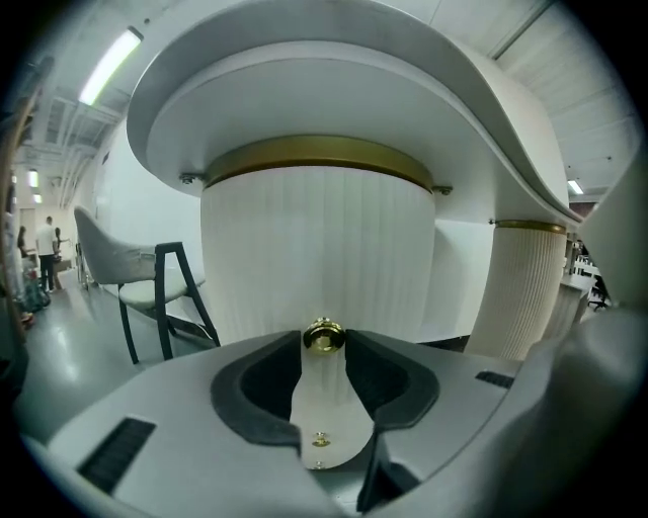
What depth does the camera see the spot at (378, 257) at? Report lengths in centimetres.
10.8 cm.
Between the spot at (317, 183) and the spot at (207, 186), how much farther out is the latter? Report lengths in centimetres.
2.6 cm.
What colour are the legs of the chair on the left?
The chair's legs are black.
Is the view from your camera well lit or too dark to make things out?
Well lit
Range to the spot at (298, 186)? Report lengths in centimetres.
9.9 cm.
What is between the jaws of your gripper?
A shiny gold-coloured knob is at the gap between the jaws, though it's unclear whether they are touching it.
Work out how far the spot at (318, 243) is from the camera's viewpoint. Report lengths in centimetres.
10.3 cm.
